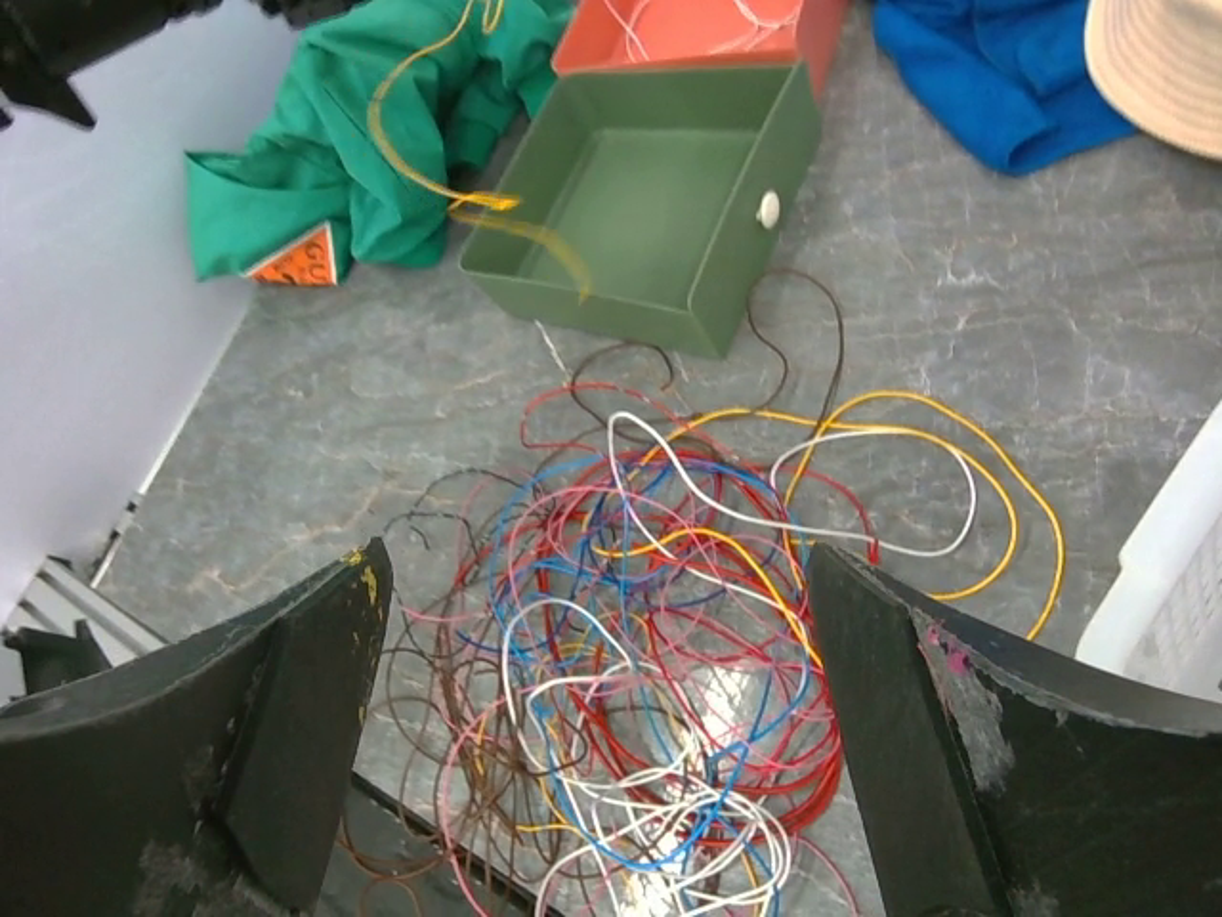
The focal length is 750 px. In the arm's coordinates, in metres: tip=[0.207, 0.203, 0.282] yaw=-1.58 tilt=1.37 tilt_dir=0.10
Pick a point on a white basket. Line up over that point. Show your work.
White basket: pixel (1156, 625)
Where the gripper would land: (839, 728)
Error right in the picture ≈ 0.123 m
Error up in the picture ≈ 0.014 m
Picture right, in the arm's axes = (cos(yaw), sin(yaw)) = (cos(-1.58), sin(-1.58)) = (-0.009, -1.000)
Picture up, in the arm's axes = (-sin(yaw), cos(yaw)) = (1.000, -0.009)
Move = error right * picture right + error up * picture up = 0.123 * (-0.009, -1.000) + 0.014 * (1.000, -0.009) = (0.013, -0.123) m
Goal = tip + move = (0.207, 0.203) + (0.013, -0.123) = (0.220, 0.080) m
Length of the move = sqrt(0.013^2 + (-0.123)^2) = 0.124 m
Already lined up (within 0.02 m)? 0.124 >= 0.02, so no
